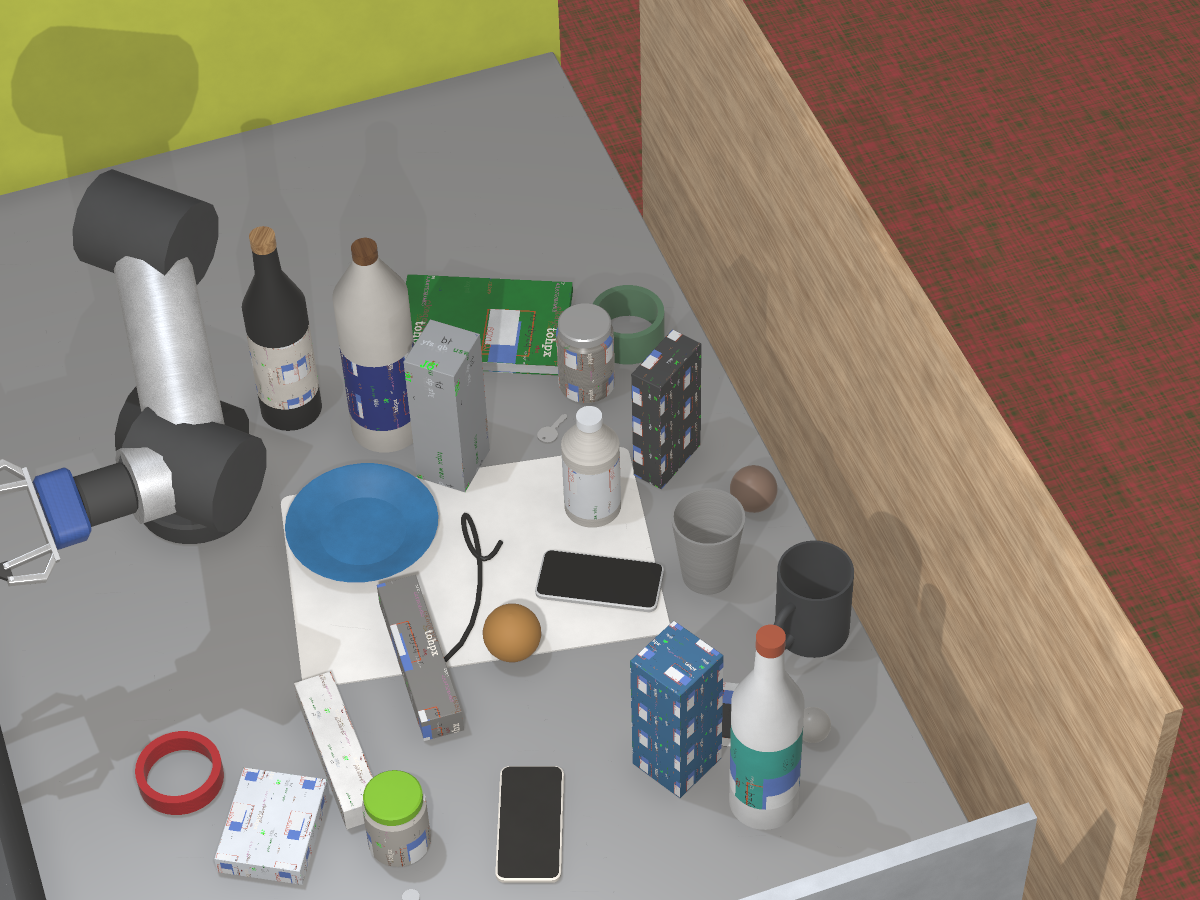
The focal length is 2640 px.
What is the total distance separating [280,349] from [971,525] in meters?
0.839

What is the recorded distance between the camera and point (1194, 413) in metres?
4.145

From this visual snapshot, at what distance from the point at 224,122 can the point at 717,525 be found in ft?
3.214

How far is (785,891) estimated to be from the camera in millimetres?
2622

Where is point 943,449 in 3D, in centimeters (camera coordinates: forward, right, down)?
(301.4, 39.3, -0.1)

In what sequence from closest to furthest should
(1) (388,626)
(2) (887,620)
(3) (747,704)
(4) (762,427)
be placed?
(3) (747,704), (1) (388,626), (2) (887,620), (4) (762,427)

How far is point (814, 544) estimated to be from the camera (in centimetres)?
297.8

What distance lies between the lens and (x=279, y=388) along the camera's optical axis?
3.185 metres

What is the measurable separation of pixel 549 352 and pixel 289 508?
0.395 meters

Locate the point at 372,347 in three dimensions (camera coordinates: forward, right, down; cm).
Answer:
(307.4, -26.5, -12.0)

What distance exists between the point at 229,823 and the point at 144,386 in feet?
1.580

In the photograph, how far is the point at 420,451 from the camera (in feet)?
10.316

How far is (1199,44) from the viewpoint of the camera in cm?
470.9

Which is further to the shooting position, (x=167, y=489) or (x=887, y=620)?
(x=887, y=620)

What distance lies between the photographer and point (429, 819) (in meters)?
2.875

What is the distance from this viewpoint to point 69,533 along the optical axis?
2.703m

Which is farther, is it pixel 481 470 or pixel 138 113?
pixel 138 113
